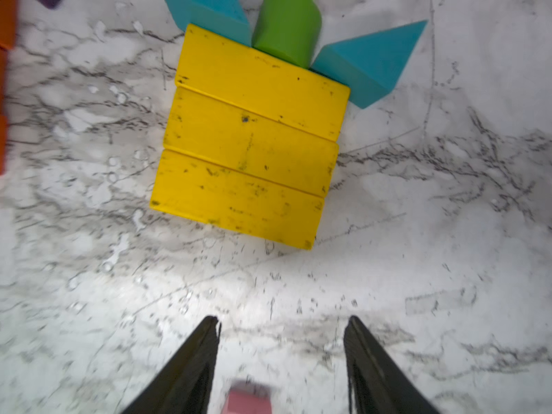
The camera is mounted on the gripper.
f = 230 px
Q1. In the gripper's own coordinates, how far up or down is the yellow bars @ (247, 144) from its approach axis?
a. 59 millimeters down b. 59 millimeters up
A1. b. 59 millimeters up

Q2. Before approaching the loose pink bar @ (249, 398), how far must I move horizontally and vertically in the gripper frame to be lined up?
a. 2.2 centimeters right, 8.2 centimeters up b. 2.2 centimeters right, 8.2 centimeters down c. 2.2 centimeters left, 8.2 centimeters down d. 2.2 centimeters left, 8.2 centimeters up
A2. c. 2.2 centimeters left, 8.2 centimeters down

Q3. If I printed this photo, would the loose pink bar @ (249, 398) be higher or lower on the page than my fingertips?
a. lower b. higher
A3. a. lower

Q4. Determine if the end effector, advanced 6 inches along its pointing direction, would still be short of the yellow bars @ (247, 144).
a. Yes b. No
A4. b. No

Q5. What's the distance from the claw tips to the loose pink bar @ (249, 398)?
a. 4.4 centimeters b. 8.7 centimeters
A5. b. 8.7 centimeters

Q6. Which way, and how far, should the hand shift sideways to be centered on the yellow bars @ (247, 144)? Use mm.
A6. 20 millimeters left

